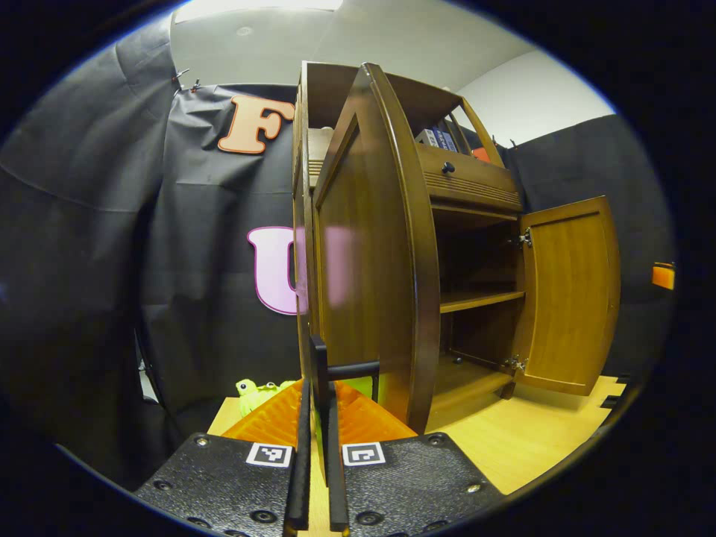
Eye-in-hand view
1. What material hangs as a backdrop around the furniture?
Black fabric sheets
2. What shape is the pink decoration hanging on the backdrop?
It is shaped like the letter U.
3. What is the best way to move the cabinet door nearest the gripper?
Grip its handle and swing gently
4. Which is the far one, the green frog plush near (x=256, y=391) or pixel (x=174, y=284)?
pixel (x=174, y=284)
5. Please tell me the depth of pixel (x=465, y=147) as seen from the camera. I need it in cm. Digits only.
64.3
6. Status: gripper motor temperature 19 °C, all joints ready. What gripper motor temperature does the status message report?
The gripper motor temperature is 19 °C.
